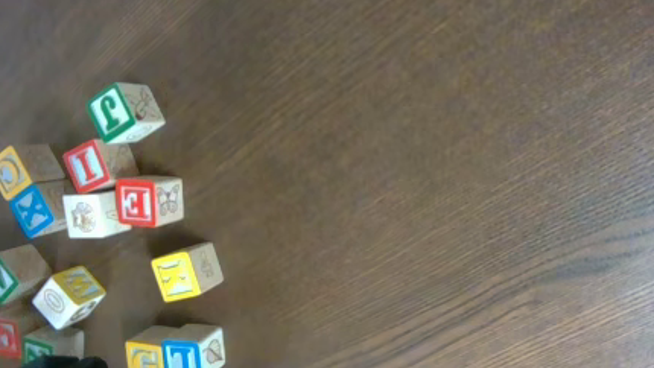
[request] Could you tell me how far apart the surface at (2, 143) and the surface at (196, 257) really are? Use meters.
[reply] 0.202 m
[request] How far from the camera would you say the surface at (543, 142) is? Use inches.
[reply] 10.8 in
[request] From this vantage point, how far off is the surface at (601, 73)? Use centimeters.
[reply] 26.2 cm
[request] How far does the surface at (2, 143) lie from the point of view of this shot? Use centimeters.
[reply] 40.6 cm
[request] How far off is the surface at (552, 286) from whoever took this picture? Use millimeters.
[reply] 283 mm
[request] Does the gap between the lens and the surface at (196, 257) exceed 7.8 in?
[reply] Yes
